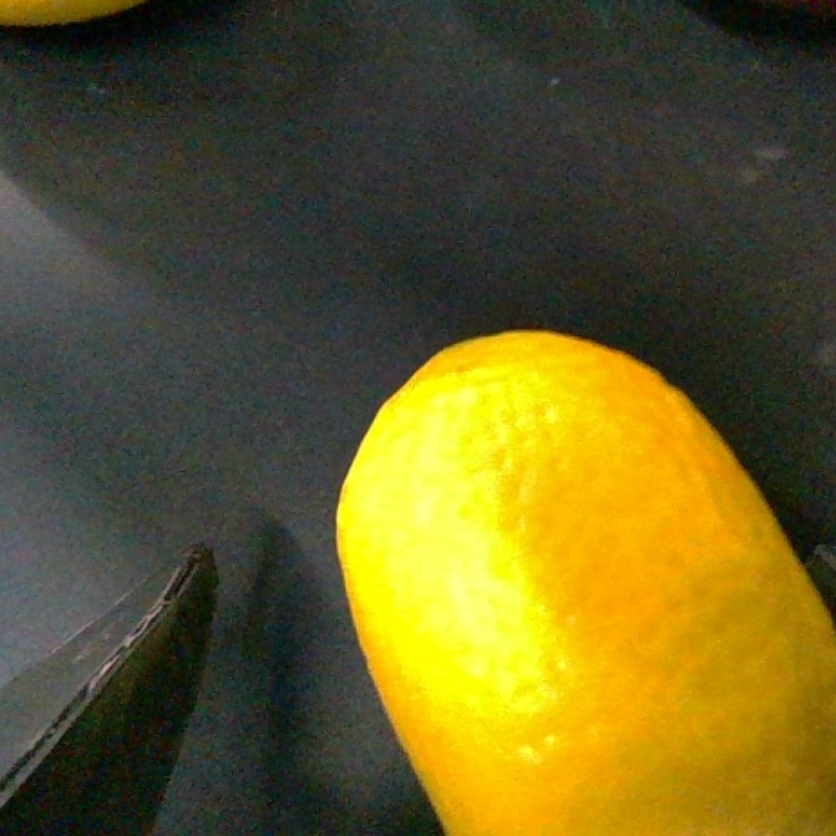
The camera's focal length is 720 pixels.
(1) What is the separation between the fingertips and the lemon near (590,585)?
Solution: approx. 28 millimetres
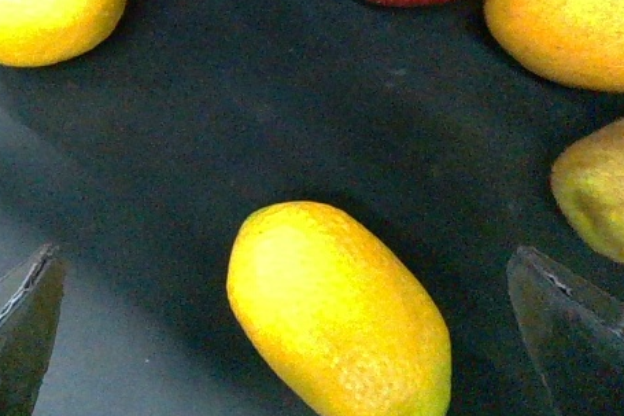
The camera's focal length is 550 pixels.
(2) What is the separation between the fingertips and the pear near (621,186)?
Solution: approx. 145 millimetres
